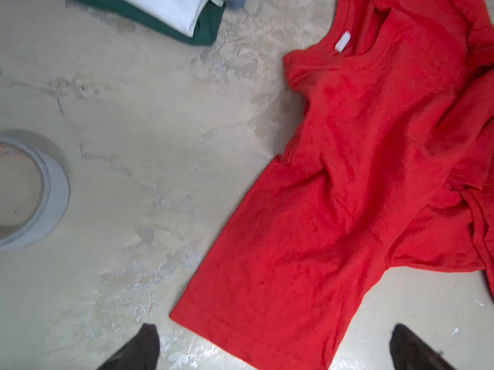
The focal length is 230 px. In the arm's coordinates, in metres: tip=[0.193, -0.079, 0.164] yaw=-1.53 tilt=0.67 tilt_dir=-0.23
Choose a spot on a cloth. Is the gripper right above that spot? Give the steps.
Cloth: at (392, 185)
Spot straight below the gripper: (241, 281)
Offset right in the image ≈ 0.169 m
Offset up in the image ≈ 0.097 m
Image right, in the arm's axes = (cos(yaw), sin(yaw)) = (cos(-1.53), sin(-1.53)) = (0.041, -0.999)
Image up, in the arm's axes = (-sin(yaw), cos(yaw)) = (0.999, 0.041)
Move = offset right × image right + offset up × image up = 0.169 × (0.041, -0.999) + 0.097 × (0.999, 0.041) = (0.104, -0.165) m
Goal = tip + move = (0.193, -0.079) + (0.104, -0.165) = (0.297, -0.244) m
Distance to move = √(0.104² + (-0.165)²) = 0.195 m
Lined up (within 0.02 m)? 0.195 ≥ 0.02, so no
